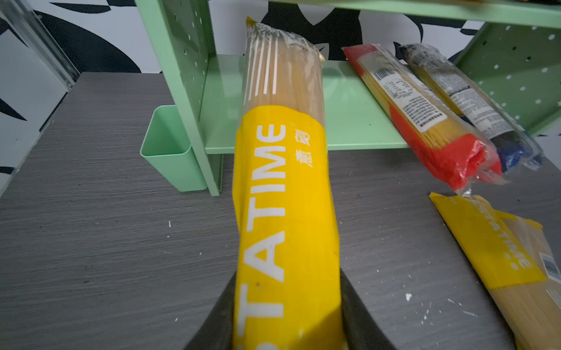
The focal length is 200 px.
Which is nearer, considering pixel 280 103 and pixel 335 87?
pixel 280 103

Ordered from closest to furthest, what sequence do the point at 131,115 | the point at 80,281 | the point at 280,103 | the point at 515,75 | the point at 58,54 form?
1. the point at 280,103
2. the point at 80,281
3. the point at 515,75
4. the point at 131,115
5. the point at 58,54

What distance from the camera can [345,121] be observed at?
28.3 cm

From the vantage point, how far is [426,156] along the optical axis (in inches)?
10.04

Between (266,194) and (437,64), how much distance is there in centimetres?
41.9

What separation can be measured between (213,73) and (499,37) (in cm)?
49.5

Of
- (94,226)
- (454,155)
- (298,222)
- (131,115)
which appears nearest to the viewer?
(298,222)

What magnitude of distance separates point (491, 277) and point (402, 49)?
15.62 inches

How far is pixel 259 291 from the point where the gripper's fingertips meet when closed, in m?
0.036

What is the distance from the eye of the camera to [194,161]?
26.3 centimetres

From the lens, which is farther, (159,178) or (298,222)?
(159,178)

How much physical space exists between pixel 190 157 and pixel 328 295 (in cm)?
23.9

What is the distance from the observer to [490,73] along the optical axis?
0.357 metres

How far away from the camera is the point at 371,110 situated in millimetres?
303

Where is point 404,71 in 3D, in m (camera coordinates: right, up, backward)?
(0.189, 0.146, -0.317)

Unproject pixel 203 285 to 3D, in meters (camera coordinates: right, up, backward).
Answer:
(-0.114, -0.149, -0.264)

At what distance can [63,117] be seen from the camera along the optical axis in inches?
15.19

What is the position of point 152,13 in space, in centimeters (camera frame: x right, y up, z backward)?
(-8.6, 9.1, -12.4)

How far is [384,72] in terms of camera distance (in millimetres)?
310

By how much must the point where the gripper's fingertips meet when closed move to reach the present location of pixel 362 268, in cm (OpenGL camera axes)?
(11.5, -9.3, -20.4)

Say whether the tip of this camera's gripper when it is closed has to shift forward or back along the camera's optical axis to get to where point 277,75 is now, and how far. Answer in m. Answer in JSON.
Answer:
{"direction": "forward", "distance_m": 0.029}

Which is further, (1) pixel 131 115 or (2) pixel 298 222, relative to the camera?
(1) pixel 131 115

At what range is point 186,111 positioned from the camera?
184 millimetres

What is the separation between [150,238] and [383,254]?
0.357m

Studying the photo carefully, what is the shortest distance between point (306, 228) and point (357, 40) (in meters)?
0.615

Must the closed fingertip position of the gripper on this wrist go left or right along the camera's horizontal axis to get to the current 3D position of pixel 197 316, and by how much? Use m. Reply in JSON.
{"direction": "left", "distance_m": 0.113}

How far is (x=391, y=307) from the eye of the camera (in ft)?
0.902
